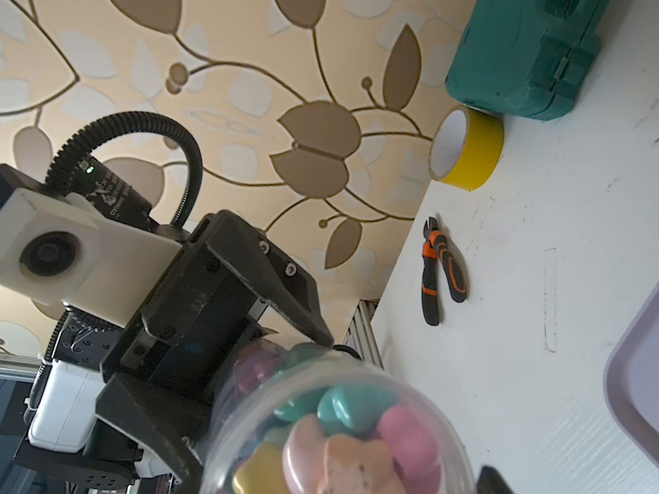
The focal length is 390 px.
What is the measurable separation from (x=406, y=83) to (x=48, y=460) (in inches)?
25.83

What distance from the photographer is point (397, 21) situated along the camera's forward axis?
1.932ft

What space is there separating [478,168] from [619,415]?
0.286 m

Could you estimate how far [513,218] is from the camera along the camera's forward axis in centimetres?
42.1

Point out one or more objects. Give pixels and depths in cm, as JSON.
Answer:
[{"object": "yellow tape roll", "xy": [469, 147], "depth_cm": 46.2}]

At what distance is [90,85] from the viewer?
581 millimetres

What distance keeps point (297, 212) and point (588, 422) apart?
1.688ft

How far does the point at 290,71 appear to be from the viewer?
602 mm

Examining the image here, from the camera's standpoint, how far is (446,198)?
1.851ft

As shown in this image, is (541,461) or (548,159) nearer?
(541,461)

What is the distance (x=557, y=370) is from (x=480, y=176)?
231 mm

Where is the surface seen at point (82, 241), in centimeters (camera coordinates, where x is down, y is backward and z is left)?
(-0.2, -17.0, 10.7)

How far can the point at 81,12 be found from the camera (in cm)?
54.2

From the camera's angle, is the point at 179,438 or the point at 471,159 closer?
the point at 179,438

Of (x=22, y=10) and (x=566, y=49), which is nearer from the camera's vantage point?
(x=566, y=49)

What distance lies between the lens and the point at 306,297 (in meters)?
0.195

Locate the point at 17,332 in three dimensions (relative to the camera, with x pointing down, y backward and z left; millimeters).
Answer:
(159, -756, 614)

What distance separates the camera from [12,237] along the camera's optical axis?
0.155m
